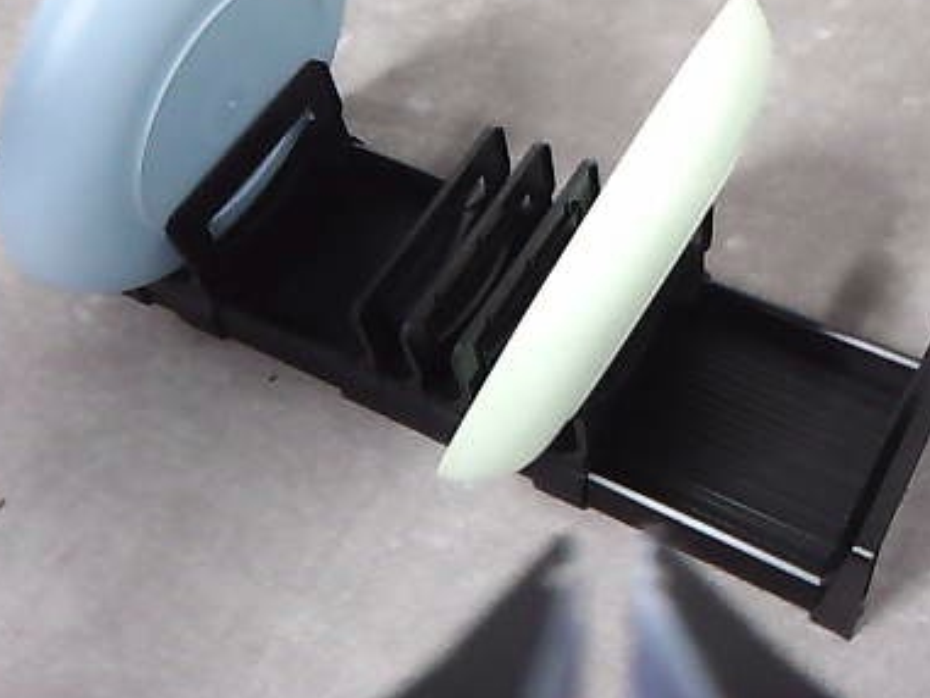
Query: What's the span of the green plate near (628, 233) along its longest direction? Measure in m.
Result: I'd guess 0.169 meters.
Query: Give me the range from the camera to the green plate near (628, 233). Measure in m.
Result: I'd estimate 0.293 meters.
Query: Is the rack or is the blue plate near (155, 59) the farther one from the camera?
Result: I think the rack.
